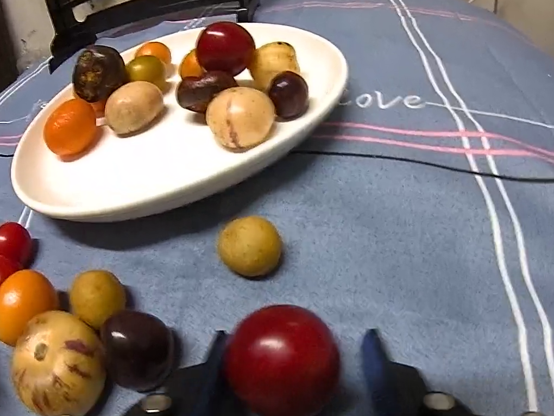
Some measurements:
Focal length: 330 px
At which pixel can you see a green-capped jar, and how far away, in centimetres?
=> I can't see the green-capped jar here.
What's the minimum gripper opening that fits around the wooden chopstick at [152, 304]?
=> No wooden chopstick in view, so I can't say.
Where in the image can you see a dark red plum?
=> [282, 363]
